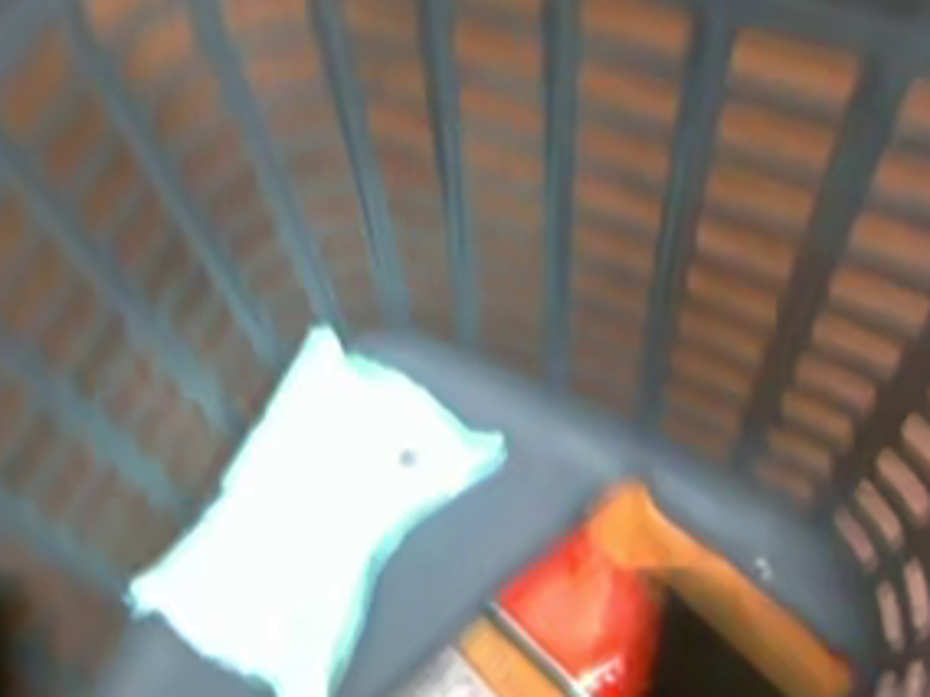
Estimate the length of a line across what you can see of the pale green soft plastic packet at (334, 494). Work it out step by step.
True size ~ 12.9 cm
Endpoints: (223, 665), (410, 380)
Size in the image = sqrt((410 - 223)**2 + (665 - 380)**2) = 341 px
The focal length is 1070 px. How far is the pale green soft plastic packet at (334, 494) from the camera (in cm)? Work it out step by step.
Distance = focal length * true size / size in the image = 1070 * 12.9 / 341 = 40.5 cm
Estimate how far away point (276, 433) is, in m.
0.423
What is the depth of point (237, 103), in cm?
32.1
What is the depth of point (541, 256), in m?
0.332
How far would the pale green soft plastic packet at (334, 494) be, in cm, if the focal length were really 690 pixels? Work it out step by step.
Distance = focal length * true size / size in the image = 690 * 12.9 / 341 = 26.1 cm
